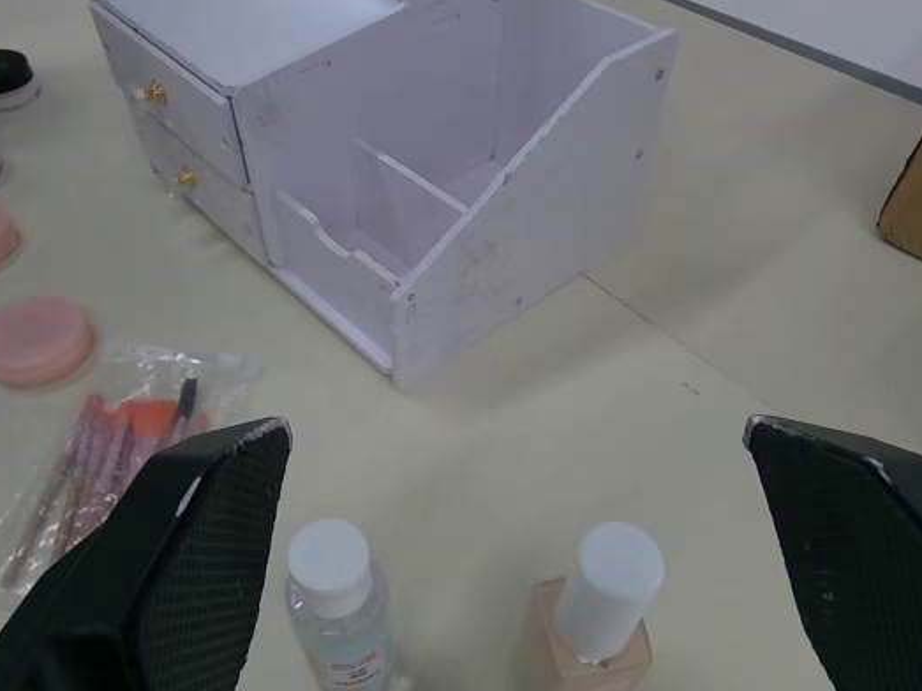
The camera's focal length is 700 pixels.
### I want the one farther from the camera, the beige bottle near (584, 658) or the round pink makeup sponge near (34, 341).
the round pink makeup sponge

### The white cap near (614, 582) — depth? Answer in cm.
18 centimeters

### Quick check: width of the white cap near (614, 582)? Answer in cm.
2 centimeters

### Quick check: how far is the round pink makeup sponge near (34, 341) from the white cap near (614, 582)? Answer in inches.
13 inches

